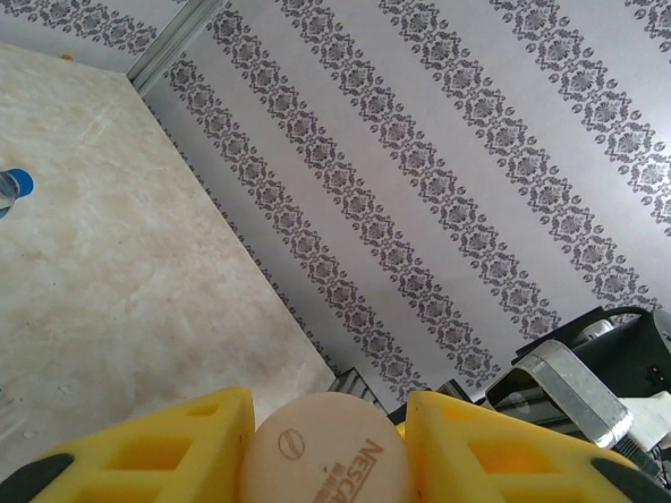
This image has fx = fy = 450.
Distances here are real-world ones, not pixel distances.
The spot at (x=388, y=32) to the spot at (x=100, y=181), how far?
51.9 cm.

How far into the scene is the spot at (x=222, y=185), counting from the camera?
89.7 cm.

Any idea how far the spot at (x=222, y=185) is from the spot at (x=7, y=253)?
48.5 cm.

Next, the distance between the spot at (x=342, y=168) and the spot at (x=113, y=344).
49.5 cm.

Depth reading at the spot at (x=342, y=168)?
82.0 cm.

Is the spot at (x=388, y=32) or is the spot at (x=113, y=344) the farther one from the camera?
The spot at (x=388, y=32).

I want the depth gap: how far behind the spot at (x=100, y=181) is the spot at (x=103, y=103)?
11.6 cm.

